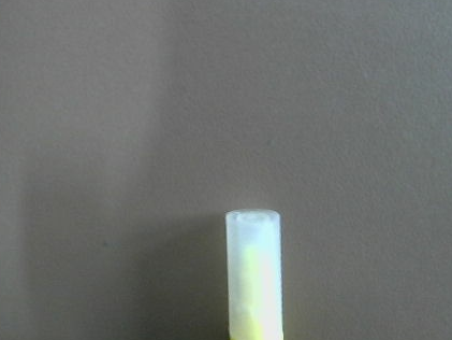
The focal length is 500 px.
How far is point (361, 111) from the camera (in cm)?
14.9
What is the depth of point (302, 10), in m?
0.15
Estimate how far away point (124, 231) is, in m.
0.15
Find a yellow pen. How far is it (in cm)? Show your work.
Pixel: (254, 288)
Edge pixels: (228, 287), (281, 286)
Apparent size = √((281 − 228)² + (287 − 286)²) = 53 px
Physical size ≈ 1.6 cm
Depth = focal length × physical size ÷ apparent size = 500 × 1.6 ÷ 53 = 15.1 cm
